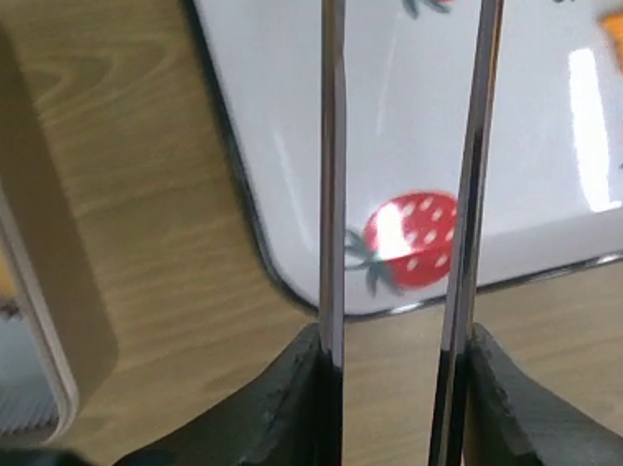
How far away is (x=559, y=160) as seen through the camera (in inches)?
11.68

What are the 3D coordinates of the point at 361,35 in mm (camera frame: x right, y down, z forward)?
(23, -88, 289)

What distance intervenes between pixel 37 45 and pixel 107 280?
0.111 m

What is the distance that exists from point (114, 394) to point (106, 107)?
0.475 feet

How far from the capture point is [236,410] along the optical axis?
0.313 feet

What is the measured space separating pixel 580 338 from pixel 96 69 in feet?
0.883

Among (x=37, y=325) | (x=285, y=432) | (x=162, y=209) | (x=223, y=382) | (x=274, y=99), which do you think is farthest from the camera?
(x=223, y=382)

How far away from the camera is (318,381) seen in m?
0.122

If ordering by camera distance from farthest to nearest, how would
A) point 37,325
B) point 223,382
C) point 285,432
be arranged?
point 223,382 → point 37,325 → point 285,432

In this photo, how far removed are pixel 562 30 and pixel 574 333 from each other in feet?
0.500

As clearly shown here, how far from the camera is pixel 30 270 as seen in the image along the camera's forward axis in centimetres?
27.3

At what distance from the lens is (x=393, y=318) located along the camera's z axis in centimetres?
32.6

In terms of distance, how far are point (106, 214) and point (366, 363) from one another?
147 mm

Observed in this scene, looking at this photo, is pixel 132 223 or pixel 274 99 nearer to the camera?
pixel 274 99

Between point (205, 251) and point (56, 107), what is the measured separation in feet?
0.299

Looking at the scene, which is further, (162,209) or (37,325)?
(162,209)

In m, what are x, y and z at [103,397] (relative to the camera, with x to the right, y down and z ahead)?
(-0.106, 0.086, 0.346)

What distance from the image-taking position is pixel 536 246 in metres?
0.303

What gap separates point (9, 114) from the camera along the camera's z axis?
0.931 feet

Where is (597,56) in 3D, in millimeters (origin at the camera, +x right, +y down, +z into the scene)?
(131, -81, 283)

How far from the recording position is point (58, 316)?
11.24 inches

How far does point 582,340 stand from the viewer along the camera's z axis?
32.3 centimetres
